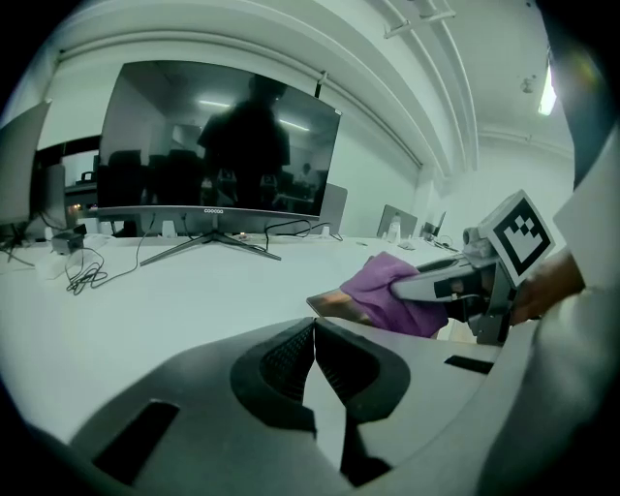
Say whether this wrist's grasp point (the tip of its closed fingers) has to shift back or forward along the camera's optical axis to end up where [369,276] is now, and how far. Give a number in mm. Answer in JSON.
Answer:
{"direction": "forward", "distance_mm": 69}

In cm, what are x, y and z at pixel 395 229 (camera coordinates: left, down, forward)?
(-59.6, -12.5, 94.7)

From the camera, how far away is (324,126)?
1.148 feet

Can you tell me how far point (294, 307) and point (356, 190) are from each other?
1.103 m

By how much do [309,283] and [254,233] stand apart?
0.328 m

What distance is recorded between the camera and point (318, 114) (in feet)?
1.071

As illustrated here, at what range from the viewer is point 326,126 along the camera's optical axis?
13.96 inches

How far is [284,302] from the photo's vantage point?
0.231 metres

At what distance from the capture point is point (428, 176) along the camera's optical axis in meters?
1.559

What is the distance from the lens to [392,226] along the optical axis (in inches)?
37.53

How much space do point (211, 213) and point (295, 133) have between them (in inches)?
11.52

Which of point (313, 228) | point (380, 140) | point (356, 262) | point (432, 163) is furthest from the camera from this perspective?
point (432, 163)

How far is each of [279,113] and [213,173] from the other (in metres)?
0.215

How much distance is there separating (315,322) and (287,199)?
0.352 m

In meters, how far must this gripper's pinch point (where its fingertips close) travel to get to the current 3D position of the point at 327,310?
0.125

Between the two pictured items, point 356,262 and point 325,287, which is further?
point 356,262

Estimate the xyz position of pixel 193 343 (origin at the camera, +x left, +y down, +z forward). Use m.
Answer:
(0.137, 0.112, 0.123)

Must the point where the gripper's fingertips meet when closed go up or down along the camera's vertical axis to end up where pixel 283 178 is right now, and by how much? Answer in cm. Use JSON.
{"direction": "up", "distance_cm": 23.3}

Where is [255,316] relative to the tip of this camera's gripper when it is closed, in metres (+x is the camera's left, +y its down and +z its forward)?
(0.088, 0.046, 0.080)

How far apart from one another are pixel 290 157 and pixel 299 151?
33 millimetres

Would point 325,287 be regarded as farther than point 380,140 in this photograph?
No

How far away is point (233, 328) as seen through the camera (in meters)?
0.161

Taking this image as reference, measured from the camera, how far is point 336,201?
660 mm

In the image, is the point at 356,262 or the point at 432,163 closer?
the point at 356,262

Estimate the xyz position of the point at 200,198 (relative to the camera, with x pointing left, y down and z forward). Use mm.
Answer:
(251, -110, 275)

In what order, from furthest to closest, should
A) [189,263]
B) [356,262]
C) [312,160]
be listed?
1. [356,262]
2. [312,160]
3. [189,263]

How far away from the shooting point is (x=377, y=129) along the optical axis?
0.999m
